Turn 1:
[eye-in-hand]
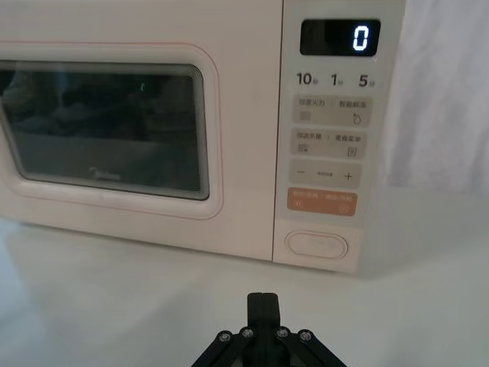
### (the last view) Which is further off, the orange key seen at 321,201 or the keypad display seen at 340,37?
orange key

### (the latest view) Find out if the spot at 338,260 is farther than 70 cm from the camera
no

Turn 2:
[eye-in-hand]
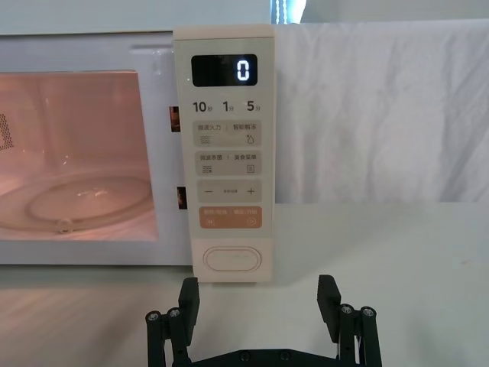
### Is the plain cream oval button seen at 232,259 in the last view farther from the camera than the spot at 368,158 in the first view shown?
yes

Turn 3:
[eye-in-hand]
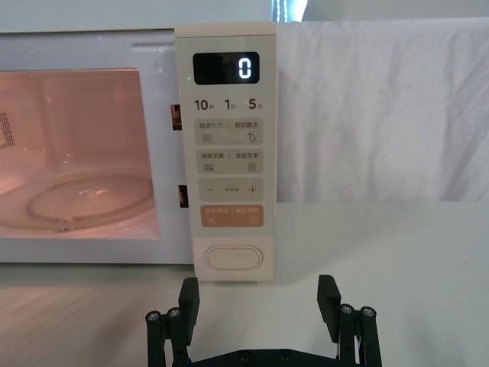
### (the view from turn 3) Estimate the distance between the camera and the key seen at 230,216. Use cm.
28.0

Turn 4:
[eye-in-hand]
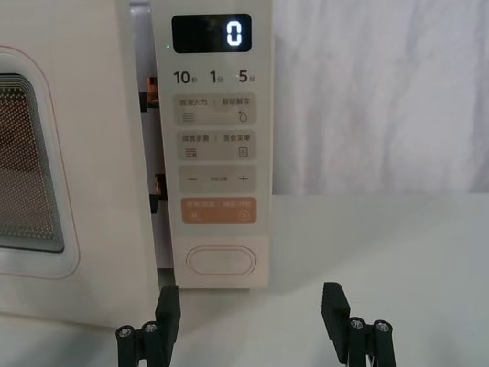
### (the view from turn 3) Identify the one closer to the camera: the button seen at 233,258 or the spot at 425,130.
button seen at 233,258

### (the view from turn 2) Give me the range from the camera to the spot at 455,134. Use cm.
55.6

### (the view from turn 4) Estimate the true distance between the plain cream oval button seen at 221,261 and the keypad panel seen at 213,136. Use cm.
10.6

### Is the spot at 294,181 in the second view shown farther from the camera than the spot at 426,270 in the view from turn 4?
yes

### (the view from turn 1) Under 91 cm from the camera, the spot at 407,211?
yes

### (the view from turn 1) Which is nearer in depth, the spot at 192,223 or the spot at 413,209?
spot at 192,223

